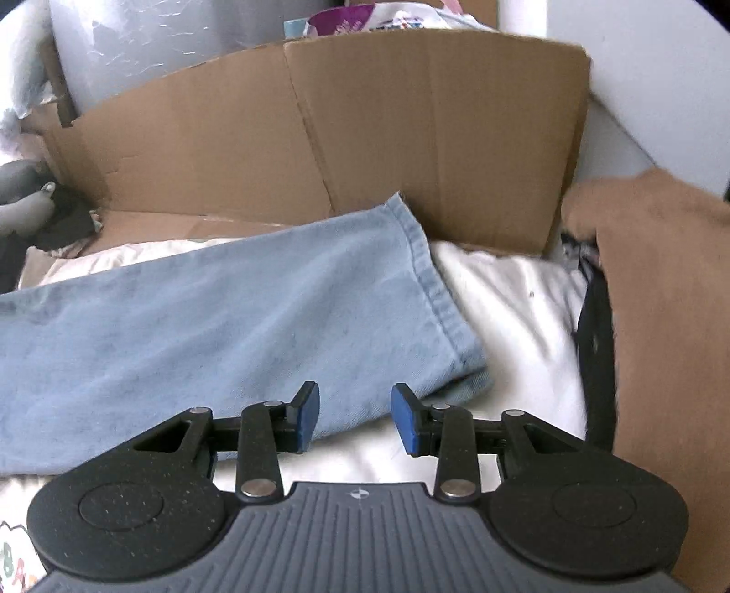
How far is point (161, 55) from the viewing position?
1.055 feet

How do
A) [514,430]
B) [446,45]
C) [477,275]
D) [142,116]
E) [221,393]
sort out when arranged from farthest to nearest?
[142,116], [477,275], [221,393], [446,45], [514,430]

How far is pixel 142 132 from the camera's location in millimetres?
373

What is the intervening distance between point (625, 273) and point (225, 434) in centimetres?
19.4

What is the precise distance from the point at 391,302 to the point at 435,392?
0.09 metres

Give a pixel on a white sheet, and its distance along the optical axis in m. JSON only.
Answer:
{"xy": [511, 300], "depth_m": 0.272}

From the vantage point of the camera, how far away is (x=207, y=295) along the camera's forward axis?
31.6 cm

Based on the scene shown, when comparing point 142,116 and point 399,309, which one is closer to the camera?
point 399,309

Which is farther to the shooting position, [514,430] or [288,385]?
[288,385]

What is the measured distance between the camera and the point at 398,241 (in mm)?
311

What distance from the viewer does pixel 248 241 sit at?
1.166 feet

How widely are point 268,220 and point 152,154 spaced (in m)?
0.23

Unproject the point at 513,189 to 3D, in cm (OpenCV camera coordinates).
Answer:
(13.6, -10.3, 26.7)

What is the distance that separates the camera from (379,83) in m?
0.23

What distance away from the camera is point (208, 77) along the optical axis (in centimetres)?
27.9

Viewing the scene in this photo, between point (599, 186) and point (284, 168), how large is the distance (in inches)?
12.14

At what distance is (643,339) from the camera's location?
11.9cm

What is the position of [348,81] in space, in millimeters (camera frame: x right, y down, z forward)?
(-11, -187, 238)
